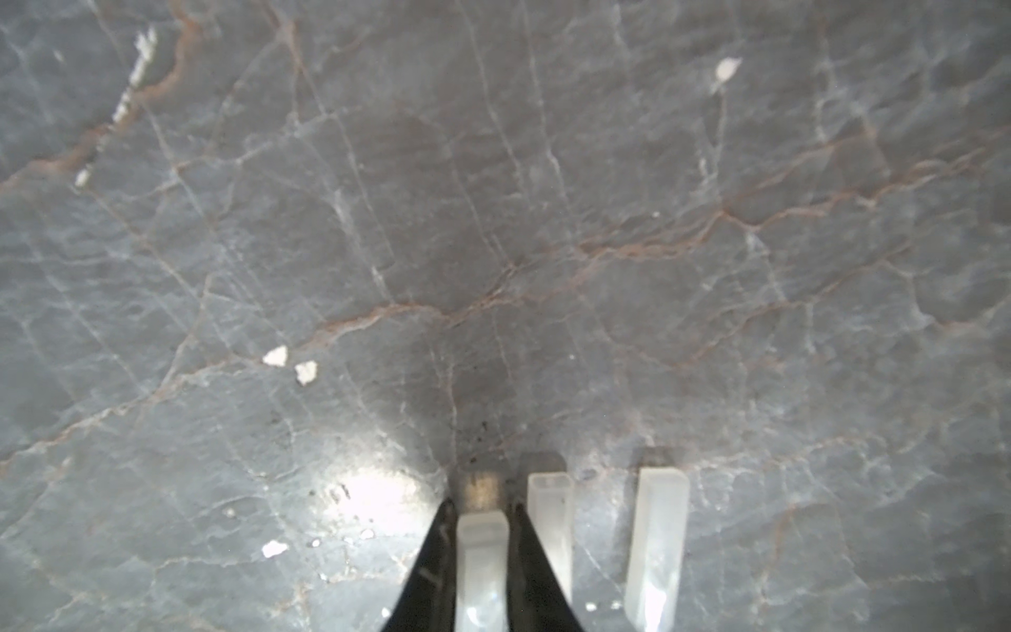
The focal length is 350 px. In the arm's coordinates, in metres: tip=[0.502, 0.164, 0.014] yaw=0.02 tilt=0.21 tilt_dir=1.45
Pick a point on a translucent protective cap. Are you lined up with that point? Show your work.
Translucent protective cap: at (482, 551)
Where the gripper would land: (488, 518)
Gap right in the image ≈ -0.002 m
Gap up in the image ≈ 0.004 m
Image right, in the arm's axes = (cos(yaw), sin(yaw)) = (cos(0.02), sin(0.02)) = (1.000, 0.020)
Image up, in the arm's axes = (-sin(yaw), cos(yaw)) = (-0.020, 1.000)
Move = gap right · image right + gap up · image up = -0.002 · (1.000, 0.020) + 0.004 · (-0.020, 1.000) = (-0.002, 0.004) m
New position = tip + move = (0.502, 0.164) + (-0.002, 0.004) = (0.500, 0.168) m
Distance to move = √((-0.002)² + 0.004²) = 0.004 m
Lined up (within 0.02 m)? 0.004 < 0.02, so yes
